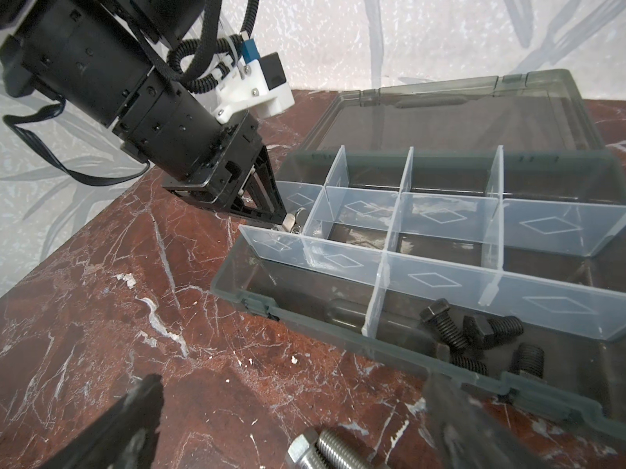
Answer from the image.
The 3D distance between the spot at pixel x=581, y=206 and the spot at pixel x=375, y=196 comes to 6 inches.
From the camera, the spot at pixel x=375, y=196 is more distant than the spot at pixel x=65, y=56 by 5 inches.
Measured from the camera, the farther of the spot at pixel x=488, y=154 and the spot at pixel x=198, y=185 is the spot at pixel x=488, y=154.
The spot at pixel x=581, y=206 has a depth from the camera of 8 inches.
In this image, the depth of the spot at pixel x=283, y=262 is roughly 12 inches.
